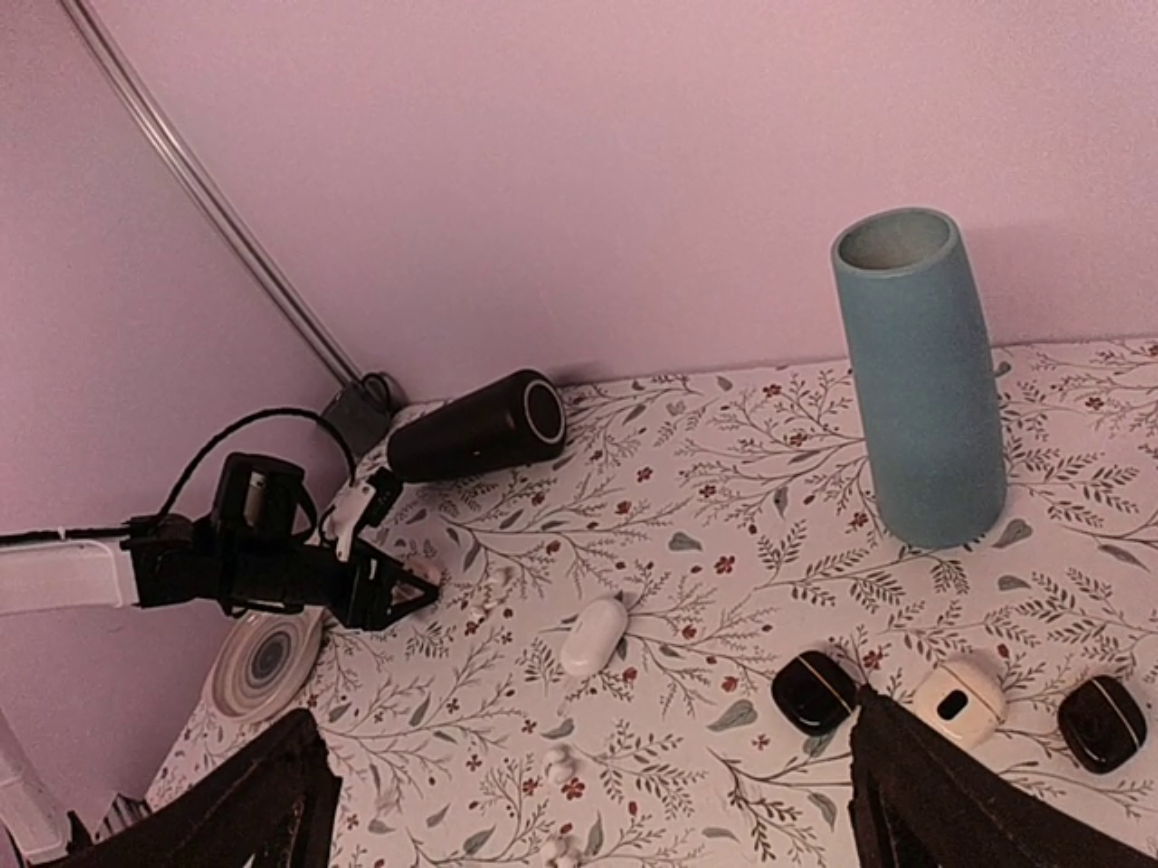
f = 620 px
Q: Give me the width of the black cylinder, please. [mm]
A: 82
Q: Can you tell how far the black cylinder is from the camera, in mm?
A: 604
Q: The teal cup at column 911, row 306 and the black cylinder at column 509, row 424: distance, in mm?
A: 413
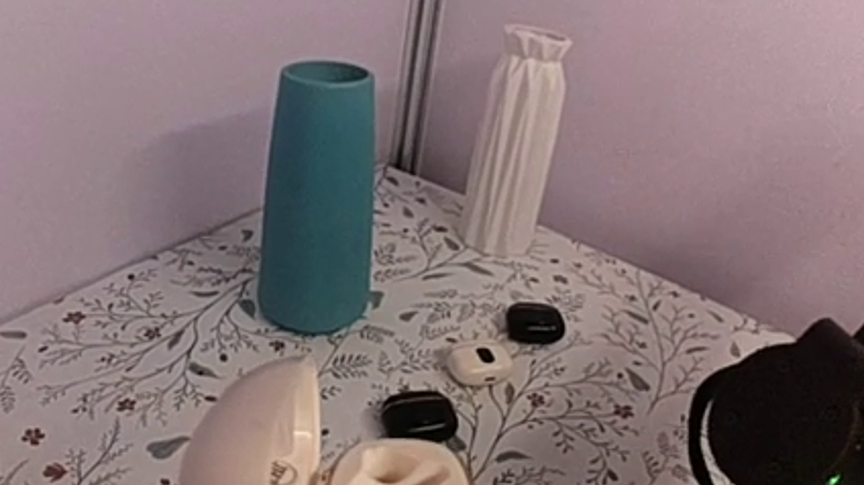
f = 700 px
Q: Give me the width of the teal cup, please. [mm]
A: 85
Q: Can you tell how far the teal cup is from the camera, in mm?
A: 551
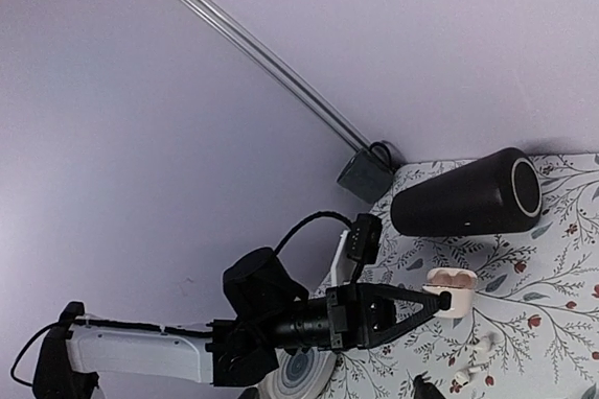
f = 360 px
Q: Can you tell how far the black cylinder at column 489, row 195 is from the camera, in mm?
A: 358
